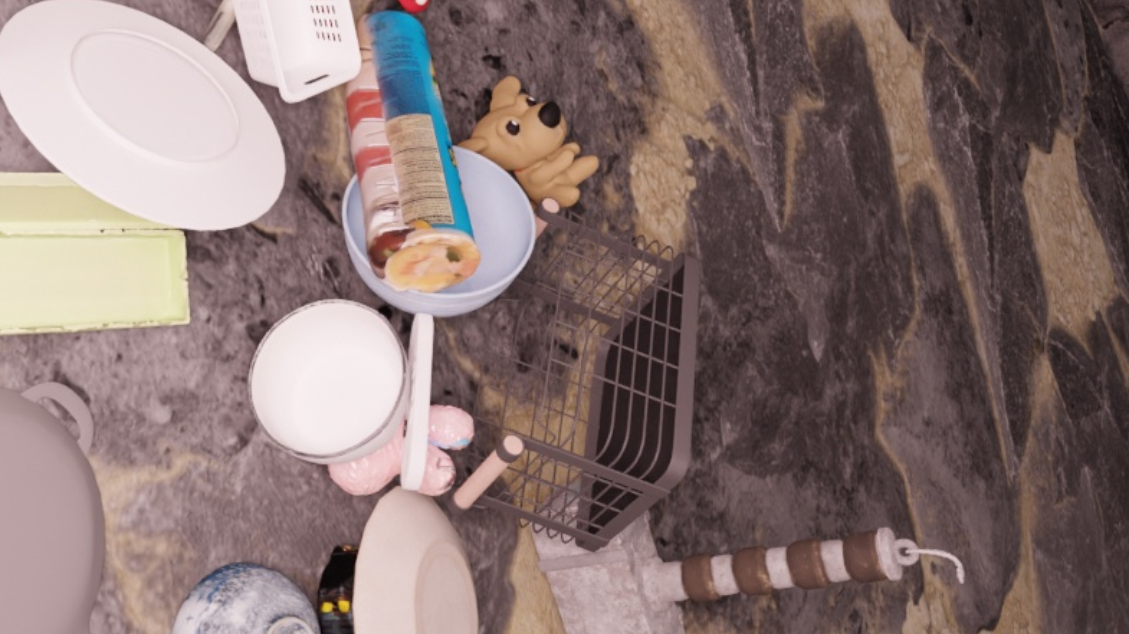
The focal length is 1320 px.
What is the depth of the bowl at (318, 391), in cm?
94.3
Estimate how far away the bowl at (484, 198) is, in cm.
104.1
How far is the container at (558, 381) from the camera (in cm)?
104.0
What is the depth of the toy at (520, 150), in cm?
116.3
